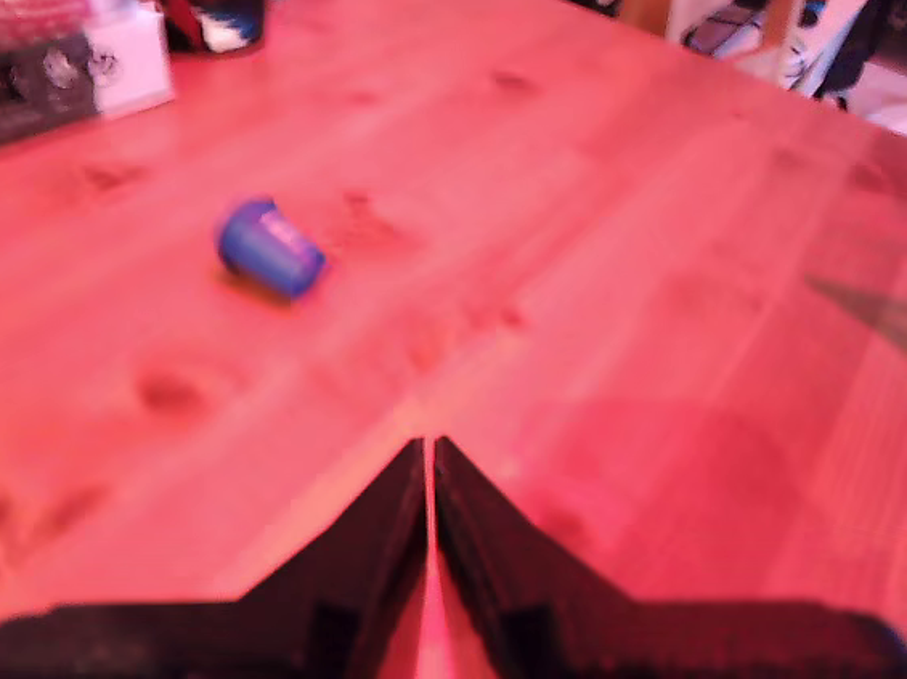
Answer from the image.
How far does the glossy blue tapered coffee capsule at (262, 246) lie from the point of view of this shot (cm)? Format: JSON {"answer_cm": 30.6}
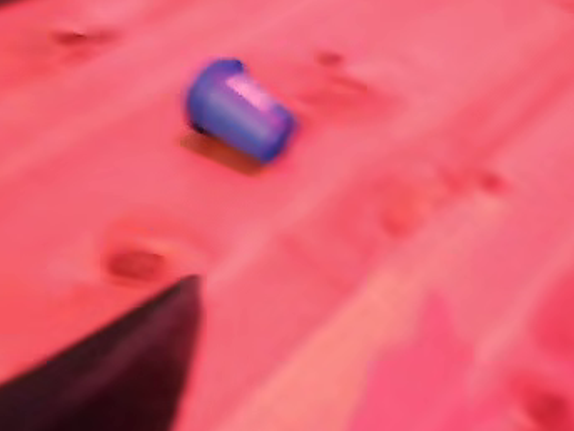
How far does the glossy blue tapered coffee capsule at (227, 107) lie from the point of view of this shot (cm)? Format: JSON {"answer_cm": 31.0}
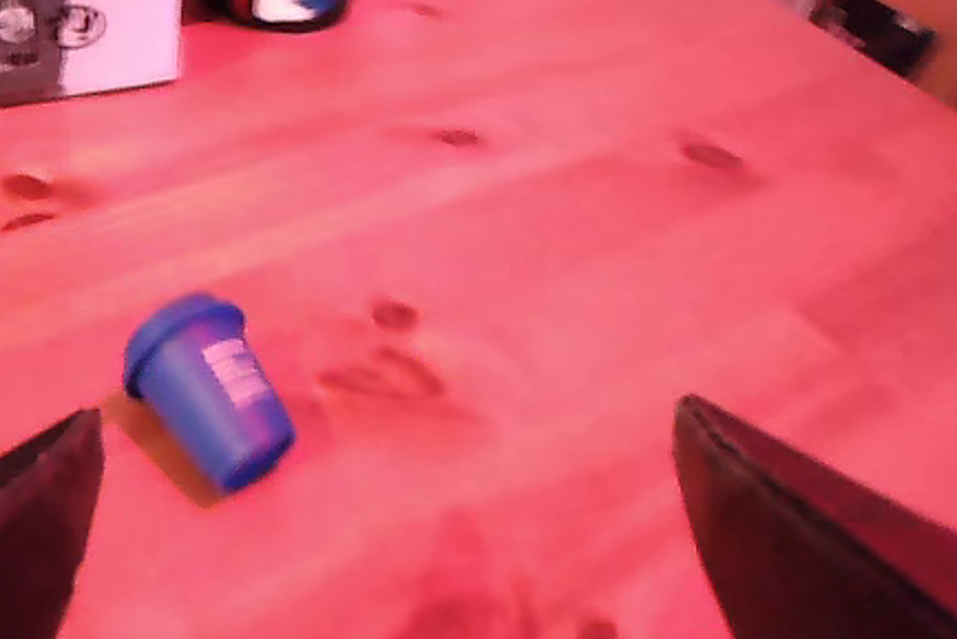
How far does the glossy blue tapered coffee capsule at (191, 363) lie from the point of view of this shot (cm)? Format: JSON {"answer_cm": 25.0}
